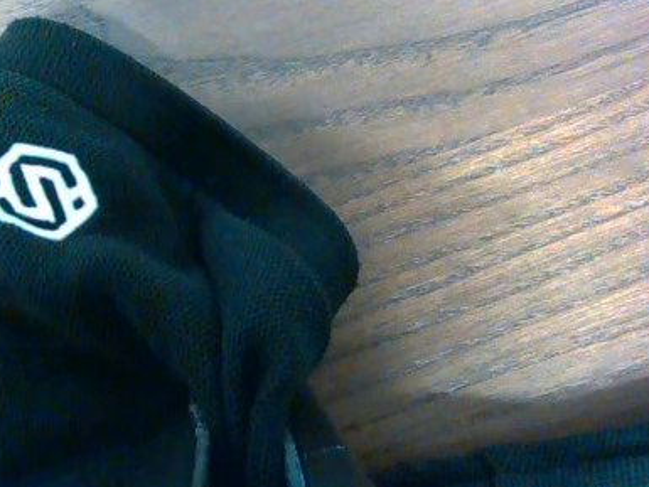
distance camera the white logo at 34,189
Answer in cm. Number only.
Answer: 9.8
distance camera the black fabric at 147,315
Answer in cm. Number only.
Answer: 9.7
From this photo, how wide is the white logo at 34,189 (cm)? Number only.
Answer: 1.7
